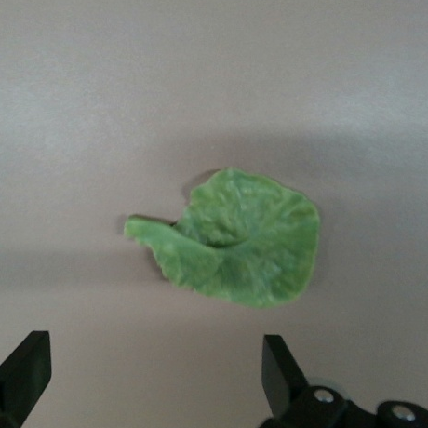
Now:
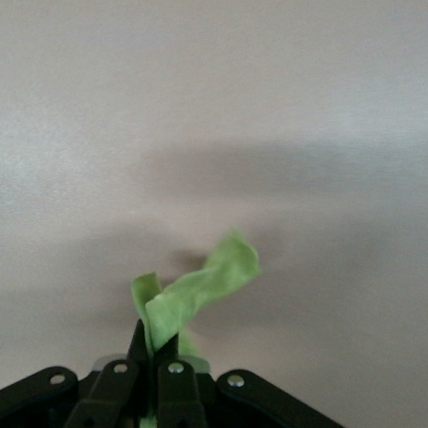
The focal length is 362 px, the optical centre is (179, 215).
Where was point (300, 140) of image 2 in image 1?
[339, 97]
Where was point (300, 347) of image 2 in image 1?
[325, 257]
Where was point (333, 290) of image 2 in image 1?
[353, 215]
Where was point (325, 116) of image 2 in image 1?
[360, 80]
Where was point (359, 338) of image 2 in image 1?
[370, 253]
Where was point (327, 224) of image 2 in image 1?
[354, 163]
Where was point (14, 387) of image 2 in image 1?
on the gripper
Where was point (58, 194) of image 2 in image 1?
[155, 128]
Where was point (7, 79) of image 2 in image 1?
[125, 38]
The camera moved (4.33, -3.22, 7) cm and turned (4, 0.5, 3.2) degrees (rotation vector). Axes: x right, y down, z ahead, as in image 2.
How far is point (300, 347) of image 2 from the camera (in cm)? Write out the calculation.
Same point in image 1: (325, 257)
Lens distortion: small
With the camera's turn undone = (325, 257) rotated by (-4, -0.5, -3.2) degrees = (326, 274)
Parallax in y = 274 - 347 = -73 px
Pixels from centre = 274 - 215 = 59 px
Depth = (focal length * move down - pixels from centre * move ahead) / parallax = (362 * (-3.22) - 59 * 7) / (-73) = (-1165.64 - 413) / (-73) = -1578.64 / (-73) = 21.6 cm
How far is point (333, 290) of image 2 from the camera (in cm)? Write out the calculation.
Same point in image 1: (353, 215)
Lens distortion: small
With the camera's turn undone = (353, 215) rotated by (-4, -0.5, -3.2) degrees = (350, 231)
Parallax in y = 231 - 290 = -59 px
Pixels from centre = 231 - 215 = 16 px
Depth = (focal length * move down - pixels from centre * move ahead) / parallax = (362 * (-3.22) - 16 * 7) / (-59) = (-1165.64 - 112) / (-59) = -1277.64 / (-59) = 21.7 cm
